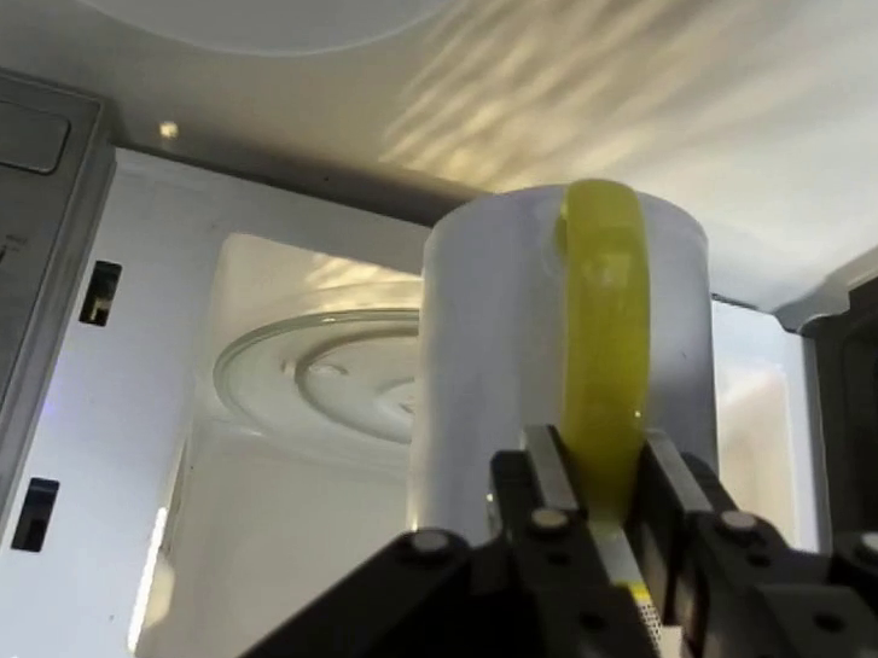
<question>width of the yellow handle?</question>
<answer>1.6 cm.</answer>
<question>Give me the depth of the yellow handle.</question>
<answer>16.1 cm.</answer>
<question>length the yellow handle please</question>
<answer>7.0 cm.</answer>
